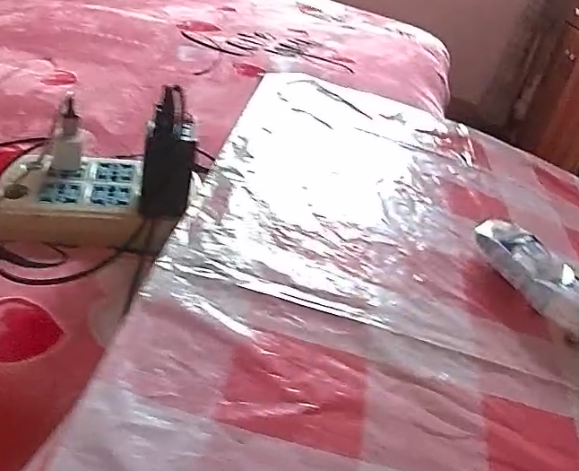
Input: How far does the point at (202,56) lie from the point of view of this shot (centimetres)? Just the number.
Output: 83.5
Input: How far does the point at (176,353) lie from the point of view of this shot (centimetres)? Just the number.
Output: 21.2
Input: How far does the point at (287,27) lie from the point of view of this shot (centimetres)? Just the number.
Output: 115.1
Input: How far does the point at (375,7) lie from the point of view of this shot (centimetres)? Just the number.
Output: 254.8
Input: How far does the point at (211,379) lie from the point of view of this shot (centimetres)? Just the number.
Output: 20.6
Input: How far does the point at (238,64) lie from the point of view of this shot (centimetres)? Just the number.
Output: 83.1
